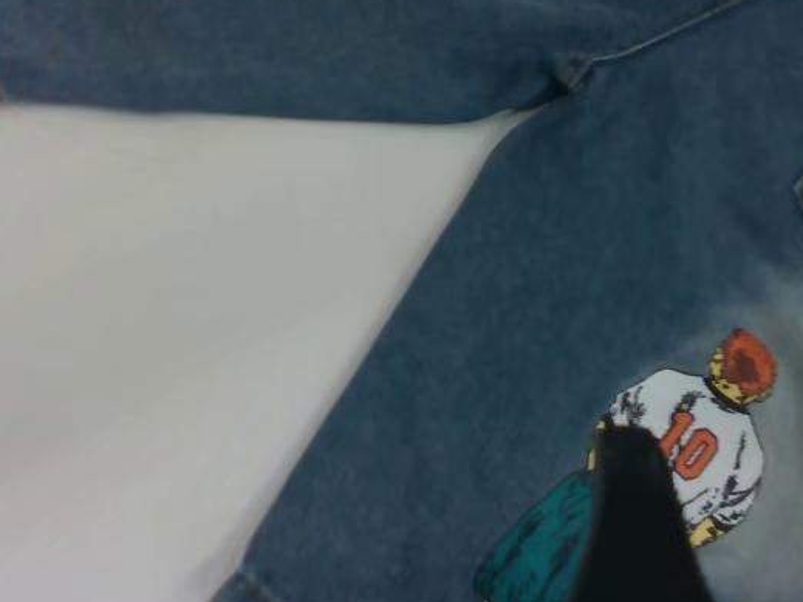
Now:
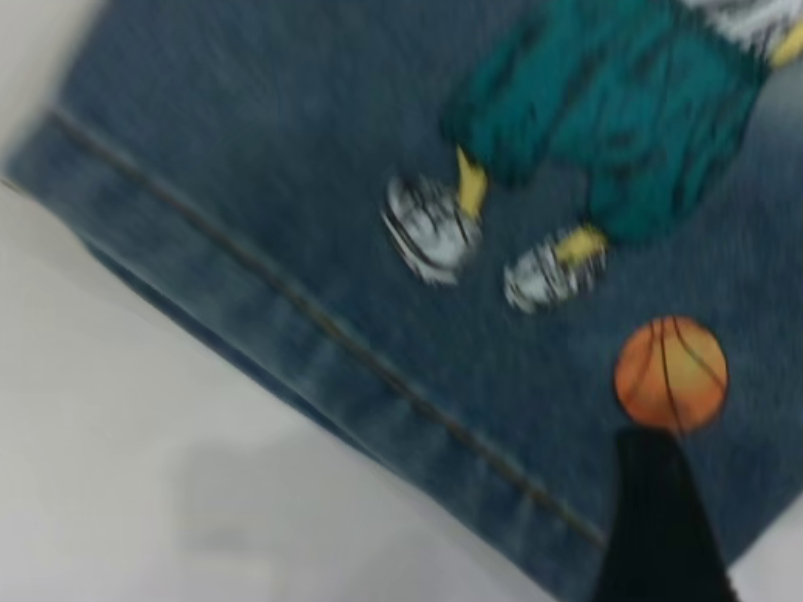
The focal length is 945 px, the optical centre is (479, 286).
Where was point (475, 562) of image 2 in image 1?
out of view
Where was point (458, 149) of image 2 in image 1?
[485, 601]
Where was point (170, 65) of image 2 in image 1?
[312, 543]
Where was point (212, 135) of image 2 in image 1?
[331, 588]
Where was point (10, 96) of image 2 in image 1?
[211, 558]
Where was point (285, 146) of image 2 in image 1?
[375, 596]
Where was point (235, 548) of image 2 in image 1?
out of view
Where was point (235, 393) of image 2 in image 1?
out of view
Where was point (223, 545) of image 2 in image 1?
out of view
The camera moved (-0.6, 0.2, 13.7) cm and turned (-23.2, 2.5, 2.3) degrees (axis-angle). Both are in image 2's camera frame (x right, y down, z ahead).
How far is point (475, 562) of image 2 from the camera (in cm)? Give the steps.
Match in image 1: out of view, so can't triangulate
Depth ≈ 24.3 cm
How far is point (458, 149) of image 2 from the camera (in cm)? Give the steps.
Match in image 1: (485, 601)
Lens distortion: small
Without the rotation = (485, 601) rotated by (23.2, -2.5, -2.3) degrees = (448, 208)
Disparity in y = 208 - 149 = 59 px
Pixels from centre = 208 - 286 = -78 px
Depth = (focal length · move down - pixels from centre · move ahead) / disparity = (945 · 0.2 - (-78) · 13.7) / 59 = (189 - (-1068.6)) / 59 = 1257.6 / 59 = 21.3 cm
